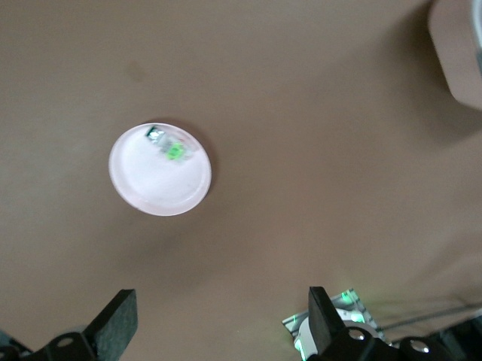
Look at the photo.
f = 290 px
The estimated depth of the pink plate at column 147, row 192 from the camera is 57cm.
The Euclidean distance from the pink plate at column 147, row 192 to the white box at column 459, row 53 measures 56cm.
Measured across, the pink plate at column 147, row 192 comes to 19cm.
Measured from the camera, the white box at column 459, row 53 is 42cm away.
